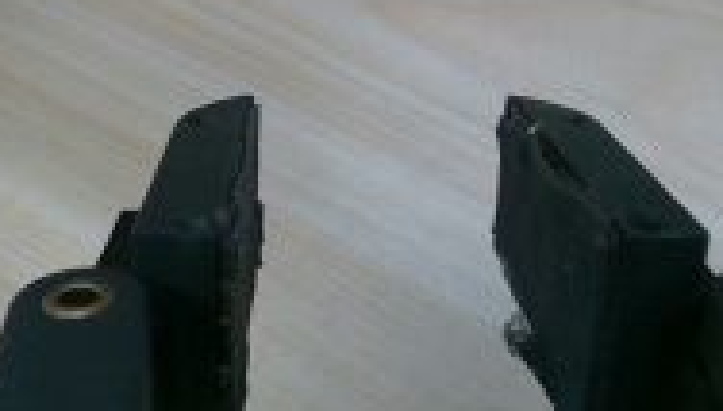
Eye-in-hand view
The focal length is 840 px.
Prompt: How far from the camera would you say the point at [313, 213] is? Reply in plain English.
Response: From where the picture was taken, the point at [313, 213] is about 16.2 cm away.

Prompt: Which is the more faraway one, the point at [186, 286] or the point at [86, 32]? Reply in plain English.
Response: Between the point at [186, 286] and the point at [86, 32], the greater distance from the camera belongs to the point at [86, 32].

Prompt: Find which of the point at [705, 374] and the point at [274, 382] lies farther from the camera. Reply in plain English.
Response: Between the point at [705, 374] and the point at [274, 382], the object deeper in the scene is the point at [274, 382].

